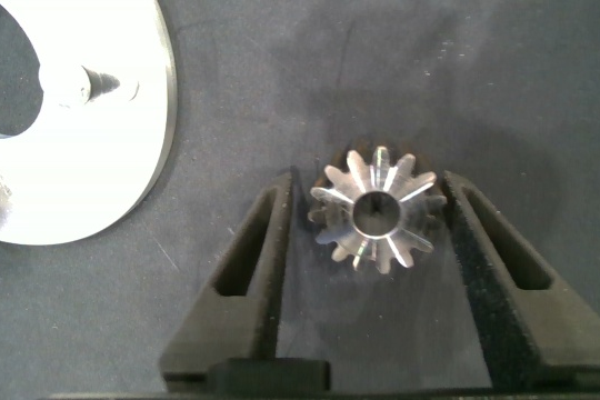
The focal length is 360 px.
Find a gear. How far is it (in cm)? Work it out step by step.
Position in the image: (379, 205)
Edge pixels: (311, 190), (425, 223)
Span in pixels = sqrt((425 - 311)^2 + (223 - 190)^2) = 119 px
True span: about 3.6 cm
Distance = focal length * true span / span in pixels = 360 * 3.6 / 119 = 10.9 cm
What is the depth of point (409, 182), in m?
0.107
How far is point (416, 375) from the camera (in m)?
0.162
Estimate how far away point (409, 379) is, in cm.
16.3
